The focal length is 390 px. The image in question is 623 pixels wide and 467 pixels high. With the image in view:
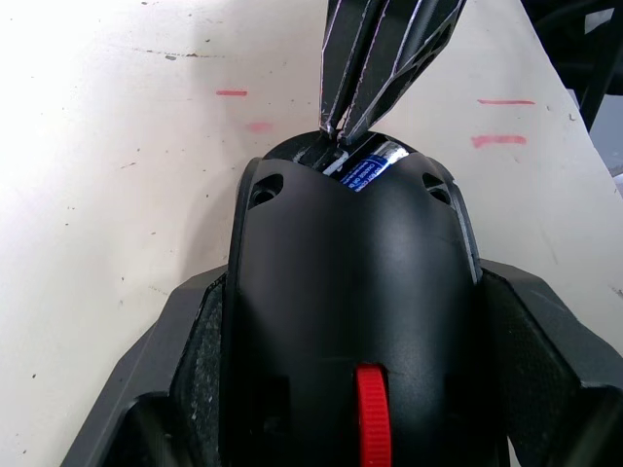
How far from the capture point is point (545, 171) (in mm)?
130

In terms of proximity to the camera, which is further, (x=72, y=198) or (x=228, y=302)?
(x=72, y=198)

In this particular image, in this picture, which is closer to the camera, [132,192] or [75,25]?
[132,192]

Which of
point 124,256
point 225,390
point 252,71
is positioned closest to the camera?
point 225,390

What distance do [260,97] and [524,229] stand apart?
98mm

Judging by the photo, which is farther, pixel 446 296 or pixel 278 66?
pixel 278 66

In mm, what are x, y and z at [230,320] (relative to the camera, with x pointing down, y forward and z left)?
(17, 78, 16)

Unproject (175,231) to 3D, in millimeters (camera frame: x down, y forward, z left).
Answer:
(-1, 108, 38)

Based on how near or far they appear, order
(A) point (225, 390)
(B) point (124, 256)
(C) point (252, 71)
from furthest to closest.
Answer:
1. (C) point (252, 71)
2. (B) point (124, 256)
3. (A) point (225, 390)

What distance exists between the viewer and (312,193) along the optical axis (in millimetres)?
86

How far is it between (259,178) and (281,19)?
0.10 meters

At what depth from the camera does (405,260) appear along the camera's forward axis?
3.16 inches

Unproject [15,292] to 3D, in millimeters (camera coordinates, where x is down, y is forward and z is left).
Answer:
(14, 96, 75)

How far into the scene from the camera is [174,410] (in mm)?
55

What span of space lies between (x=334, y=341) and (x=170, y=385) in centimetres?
3.0

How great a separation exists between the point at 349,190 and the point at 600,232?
0.09m

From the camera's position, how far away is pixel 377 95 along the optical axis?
0.09m

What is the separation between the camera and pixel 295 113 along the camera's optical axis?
0.441 ft

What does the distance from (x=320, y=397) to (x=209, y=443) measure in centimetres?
2.0

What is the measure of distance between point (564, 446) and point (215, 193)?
3.92 inches

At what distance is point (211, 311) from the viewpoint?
0.240 feet

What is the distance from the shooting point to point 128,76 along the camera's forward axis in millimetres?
136

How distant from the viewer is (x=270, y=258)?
0.08 m
